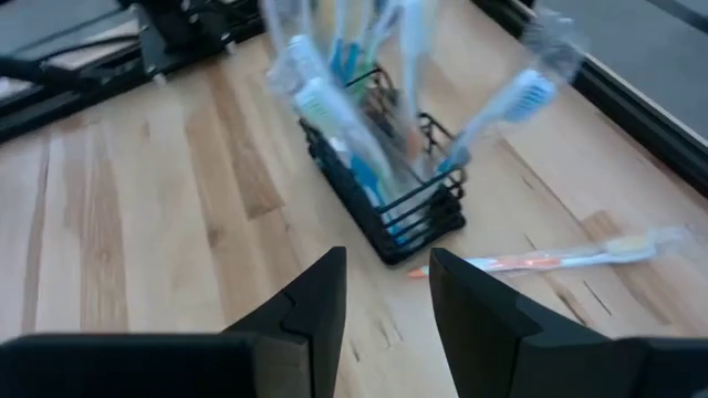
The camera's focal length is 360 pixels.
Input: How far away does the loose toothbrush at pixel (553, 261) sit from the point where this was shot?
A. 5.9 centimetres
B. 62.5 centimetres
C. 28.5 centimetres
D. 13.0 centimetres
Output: C.
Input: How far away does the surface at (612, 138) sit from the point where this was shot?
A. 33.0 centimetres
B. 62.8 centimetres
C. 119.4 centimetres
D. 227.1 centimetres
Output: A.
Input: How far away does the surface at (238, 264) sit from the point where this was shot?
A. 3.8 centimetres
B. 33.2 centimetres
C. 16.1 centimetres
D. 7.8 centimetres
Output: B.
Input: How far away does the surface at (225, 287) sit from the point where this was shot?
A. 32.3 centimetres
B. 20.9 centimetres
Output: A.
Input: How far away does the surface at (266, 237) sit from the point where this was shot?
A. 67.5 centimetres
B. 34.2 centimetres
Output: B.
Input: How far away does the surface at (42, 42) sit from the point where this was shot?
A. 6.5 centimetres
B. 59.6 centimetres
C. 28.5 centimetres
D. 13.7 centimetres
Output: B.
